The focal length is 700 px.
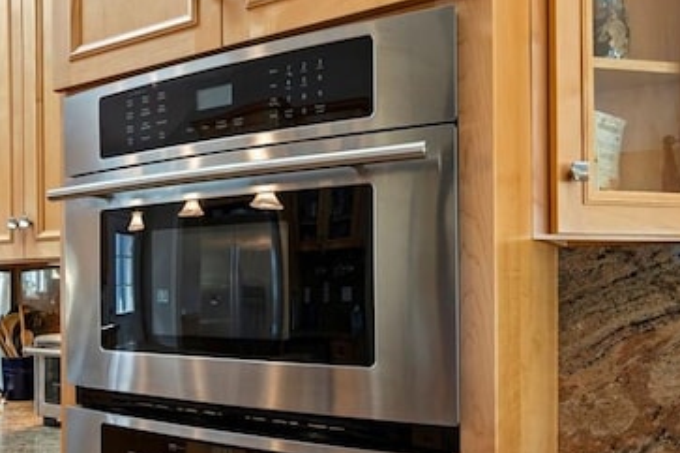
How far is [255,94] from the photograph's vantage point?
110cm

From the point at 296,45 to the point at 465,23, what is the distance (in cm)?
25

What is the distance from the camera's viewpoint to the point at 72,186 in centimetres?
129

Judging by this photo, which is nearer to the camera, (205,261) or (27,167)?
(205,261)

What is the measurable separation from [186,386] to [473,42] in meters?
0.68

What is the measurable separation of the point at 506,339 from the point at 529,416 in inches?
9.3

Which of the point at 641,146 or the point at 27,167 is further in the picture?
the point at 27,167

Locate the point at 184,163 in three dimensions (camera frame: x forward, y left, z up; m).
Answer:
(1.15, 0.26, 0.10)

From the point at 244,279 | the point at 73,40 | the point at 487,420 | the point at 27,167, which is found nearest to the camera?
the point at 487,420

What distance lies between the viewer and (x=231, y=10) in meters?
1.15

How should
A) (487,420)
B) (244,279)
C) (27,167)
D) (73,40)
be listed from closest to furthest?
(487,420) → (244,279) → (73,40) → (27,167)

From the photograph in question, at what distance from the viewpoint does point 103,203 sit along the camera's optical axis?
1251mm

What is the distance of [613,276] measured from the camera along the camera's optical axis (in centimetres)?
149

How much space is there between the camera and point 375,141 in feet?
3.26

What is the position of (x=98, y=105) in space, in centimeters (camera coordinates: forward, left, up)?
(128, 45, 22)

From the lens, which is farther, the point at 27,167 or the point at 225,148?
the point at 27,167

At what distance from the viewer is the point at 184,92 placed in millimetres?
1177

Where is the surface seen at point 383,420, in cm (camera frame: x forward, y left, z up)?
(96, -6, -27)

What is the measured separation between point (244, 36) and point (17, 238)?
3.45ft

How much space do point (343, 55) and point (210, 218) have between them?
33 cm

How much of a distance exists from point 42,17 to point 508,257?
1439 millimetres

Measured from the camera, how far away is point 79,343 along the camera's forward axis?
50.4 inches

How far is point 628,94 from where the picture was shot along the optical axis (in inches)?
52.5
